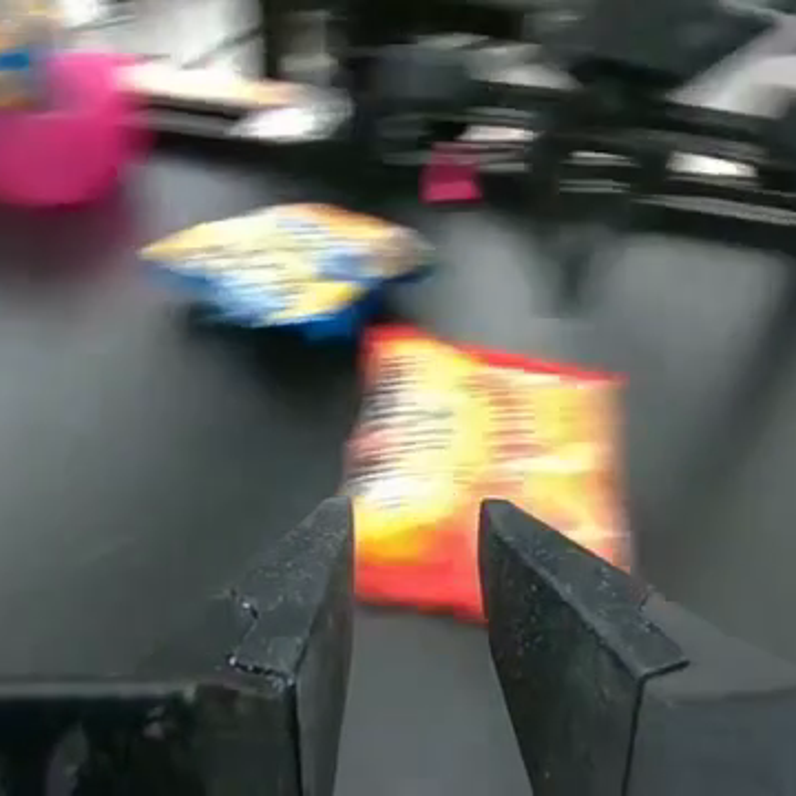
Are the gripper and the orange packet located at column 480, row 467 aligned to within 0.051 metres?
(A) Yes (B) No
(B)
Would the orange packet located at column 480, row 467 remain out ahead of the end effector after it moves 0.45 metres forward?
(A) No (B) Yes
(A)
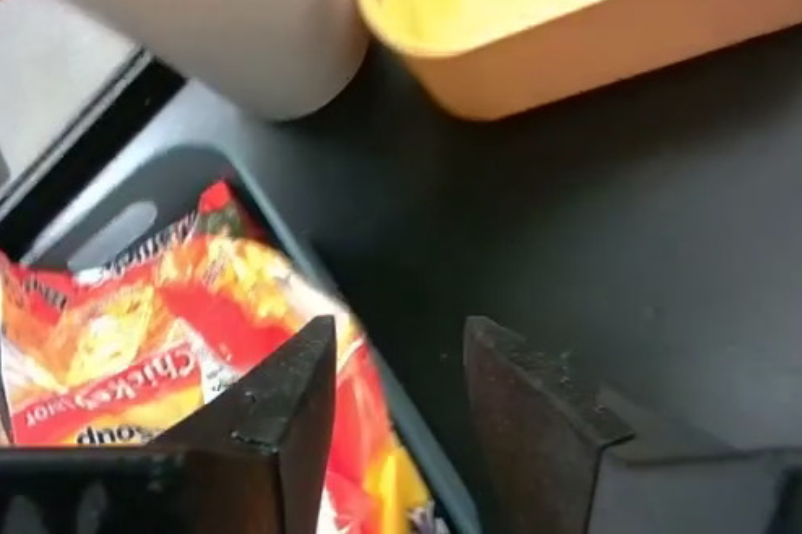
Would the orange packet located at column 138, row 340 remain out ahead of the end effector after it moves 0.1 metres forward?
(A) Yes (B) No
(B)
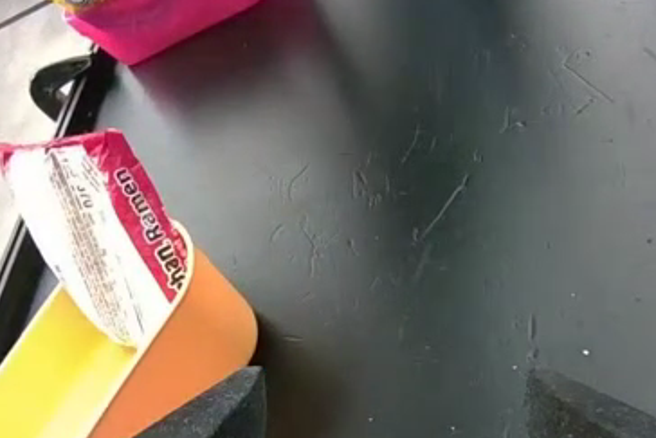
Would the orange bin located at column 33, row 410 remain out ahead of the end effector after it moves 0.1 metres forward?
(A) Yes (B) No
(A)
